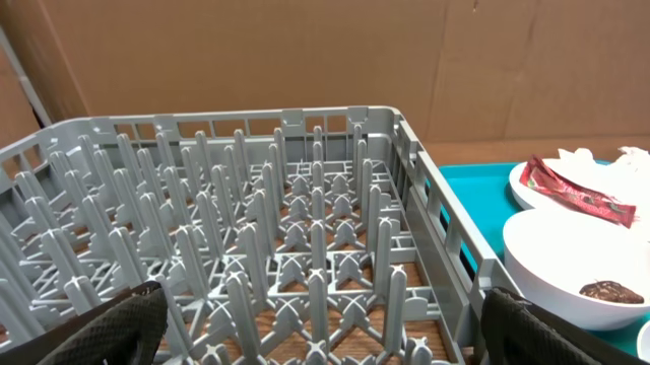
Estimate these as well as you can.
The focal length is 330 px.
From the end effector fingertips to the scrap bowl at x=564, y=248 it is 32 centimeters.
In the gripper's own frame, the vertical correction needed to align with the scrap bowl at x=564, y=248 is 12 centimeters down.
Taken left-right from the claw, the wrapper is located 32 centimeters to the right.
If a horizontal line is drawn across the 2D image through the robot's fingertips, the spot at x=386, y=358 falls below it.
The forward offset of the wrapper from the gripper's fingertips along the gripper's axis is 29 centimeters.
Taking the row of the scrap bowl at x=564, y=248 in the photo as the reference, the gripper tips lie below it.
